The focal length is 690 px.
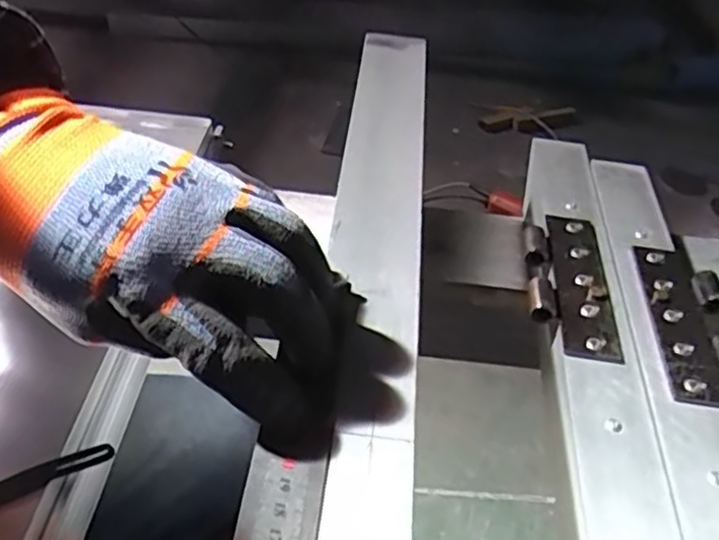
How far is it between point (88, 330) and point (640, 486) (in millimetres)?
310

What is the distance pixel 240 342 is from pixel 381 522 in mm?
85

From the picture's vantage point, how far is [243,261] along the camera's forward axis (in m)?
0.257

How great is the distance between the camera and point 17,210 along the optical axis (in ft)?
0.815

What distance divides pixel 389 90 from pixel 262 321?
10.91 inches

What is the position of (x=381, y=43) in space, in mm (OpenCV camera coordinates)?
(18, -184, 552)

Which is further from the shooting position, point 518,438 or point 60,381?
point 518,438

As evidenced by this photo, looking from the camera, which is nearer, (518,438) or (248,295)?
(248,295)

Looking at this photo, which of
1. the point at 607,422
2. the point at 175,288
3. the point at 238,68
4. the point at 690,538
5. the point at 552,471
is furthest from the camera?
the point at 238,68

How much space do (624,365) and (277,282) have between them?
28.7 cm

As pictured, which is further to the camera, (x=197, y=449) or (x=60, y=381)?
(x=197, y=449)

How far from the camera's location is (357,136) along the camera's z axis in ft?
1.438

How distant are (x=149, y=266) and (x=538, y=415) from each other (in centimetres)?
97.7

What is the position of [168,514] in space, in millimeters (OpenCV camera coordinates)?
(-130, 166, 468)

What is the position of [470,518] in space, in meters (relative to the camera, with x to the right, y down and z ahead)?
(0.160, 0.359, 1.001)

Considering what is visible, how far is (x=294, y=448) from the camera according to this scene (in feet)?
0.883

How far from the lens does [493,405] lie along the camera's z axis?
1.140 m

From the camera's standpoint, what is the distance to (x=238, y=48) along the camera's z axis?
5.554 ft

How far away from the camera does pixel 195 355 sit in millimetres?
248

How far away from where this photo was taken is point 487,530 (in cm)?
99.1

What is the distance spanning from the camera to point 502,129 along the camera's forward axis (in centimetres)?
181.9

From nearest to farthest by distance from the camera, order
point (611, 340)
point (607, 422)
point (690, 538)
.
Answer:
1. point (690, 538)
2. point (607, 422)
3. point (611, 340)

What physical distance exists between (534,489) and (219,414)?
68.0cm
